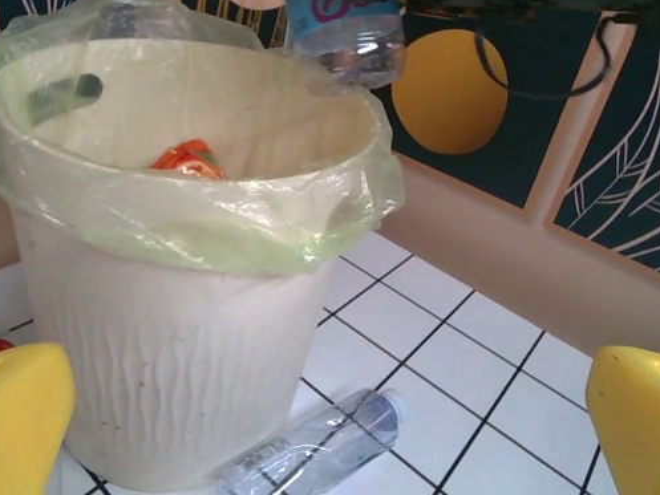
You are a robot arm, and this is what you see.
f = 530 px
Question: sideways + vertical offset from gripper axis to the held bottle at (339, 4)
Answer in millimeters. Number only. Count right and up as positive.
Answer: 7, 27

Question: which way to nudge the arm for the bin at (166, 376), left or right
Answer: left

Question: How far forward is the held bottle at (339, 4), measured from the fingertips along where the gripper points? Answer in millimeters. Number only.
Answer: 258

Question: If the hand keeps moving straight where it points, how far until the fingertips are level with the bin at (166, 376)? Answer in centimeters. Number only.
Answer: 17.7

